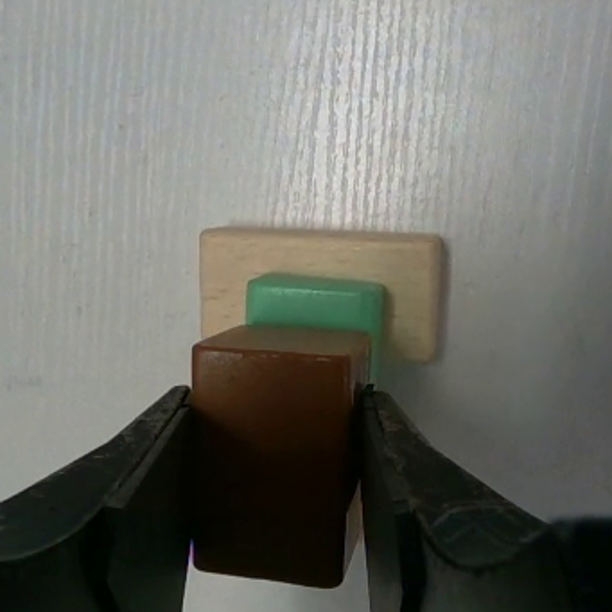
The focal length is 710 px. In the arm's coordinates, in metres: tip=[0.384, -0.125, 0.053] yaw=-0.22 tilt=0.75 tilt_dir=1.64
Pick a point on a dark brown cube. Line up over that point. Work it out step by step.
Dark brown cube: pixel (273, 388)
Spot straight below the gripper: (280, 407)
Error right in the picture ~ 0.004 m
Error up in the picture ~ 0.009 m
Picture right, in the arm's axes = (cos(yaw), sin(yaw)) = (cos(-0.22), sin(-0.22)) = (0.976, -0.218)
Picture up, in the arm's axes = (-sin(yaw), cos(yaw)) = (0.218, 0.976)
Move = error right * picture right + error up * picture up = 0.004 * (0.976, -0.218) + 0.009 * (0.218, 0.976) = (0.006, 0.008) m
Target = tip + move = (0.384, -0.125) + (0.006, 0.008) = (0.390, -0.117) m
Length of the move = sqrt(0.006**2 + 0.008**2) = 0.010 m
Lined up before moving (within 0.02 m)? 0.010 < 0.02, so yes
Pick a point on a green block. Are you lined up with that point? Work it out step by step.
Green block: pixel (280, 298)
Spot straight below the gripper: (280, 407)
Error right in the picture ~ -0.005 m
Error up in the picture ~ 0.021 m
Picture right, in the arm's axes = (cos(yaw), sin(yaw)) = (cos(-0.22), sin(-0.22)) = (0.976, -0.218)
Picture up, in the arm's axes = (-sin(yaw), cos(yaw)) = (0.218, 0.976)
Move = error right * picture right + error up * picture up = -0.005 * (0.976, -0.218) + 0.021 * (0.218, 0.976) = (0.000, 0.022) m
Target = tip + move = (0.384, -0.125) + (0.000, 0.022) = (0.384, -0.103) m
Length of the move = sqrt(0.000**2 + 0.022**2) = 0.022 m
Lined up (within 0.02 m)? 0.022 >= 0.02, so no
